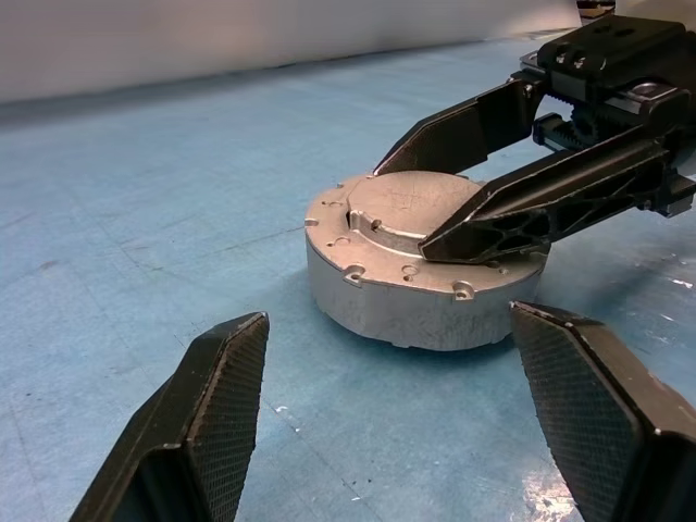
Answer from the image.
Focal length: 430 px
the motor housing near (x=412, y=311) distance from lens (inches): 5
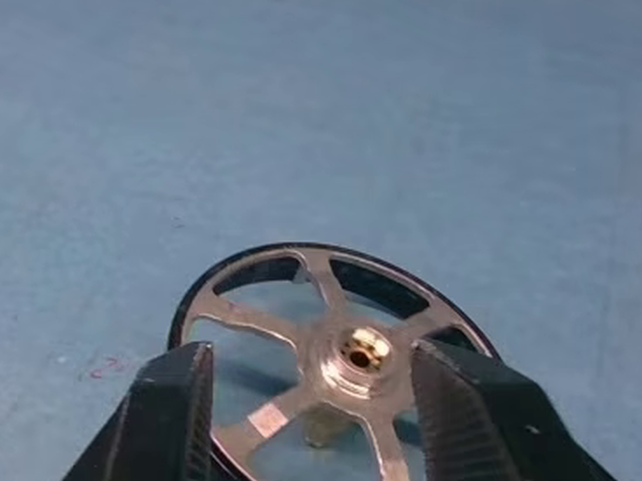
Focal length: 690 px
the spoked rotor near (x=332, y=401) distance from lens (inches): 6
